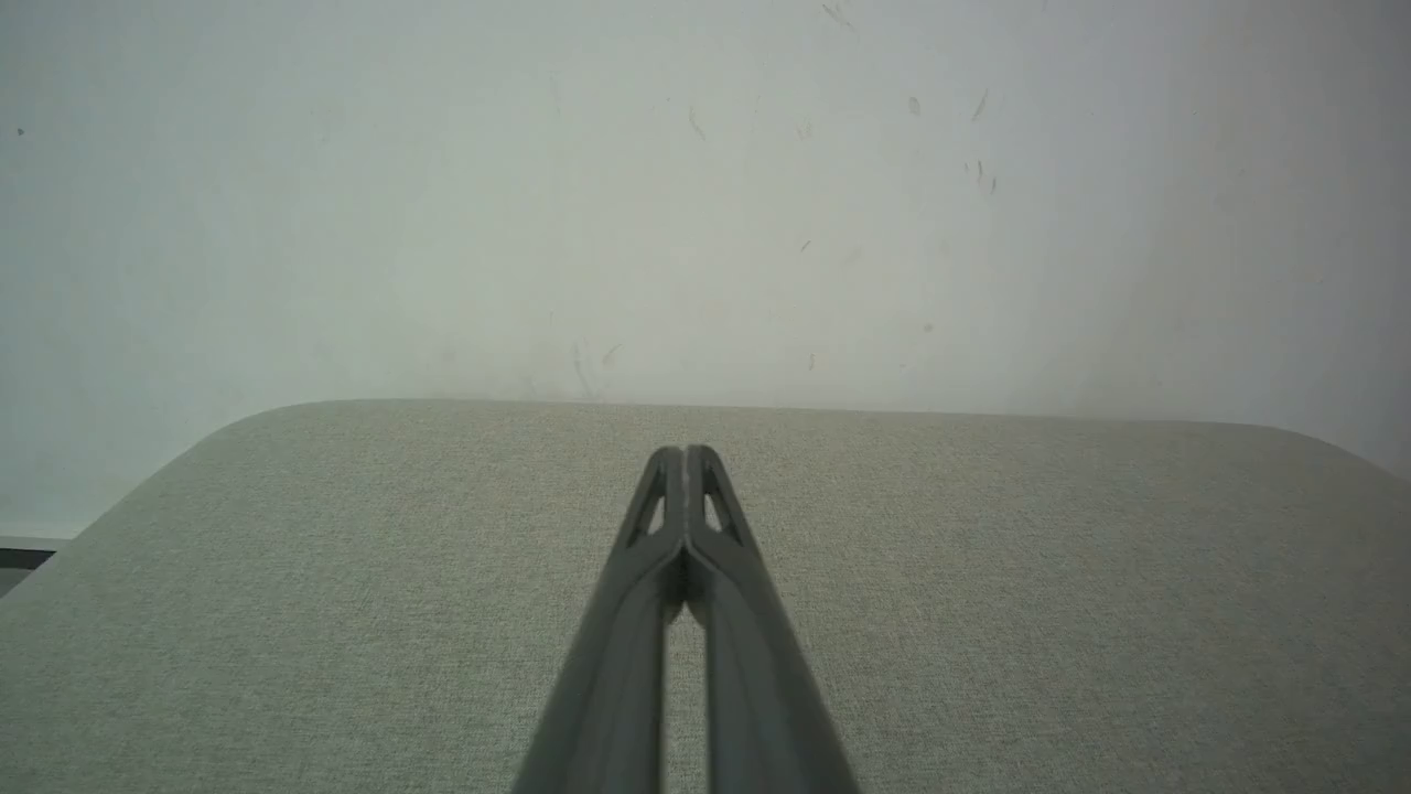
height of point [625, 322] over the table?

2.6cm

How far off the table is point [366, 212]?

13.8cm

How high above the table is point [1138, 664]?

0.0cm

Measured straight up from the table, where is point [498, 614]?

0.0cm

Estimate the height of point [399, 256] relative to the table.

9.4cm

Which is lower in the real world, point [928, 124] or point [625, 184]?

point [625, 184]

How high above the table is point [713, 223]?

13.5cm

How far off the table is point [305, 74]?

25.9cm

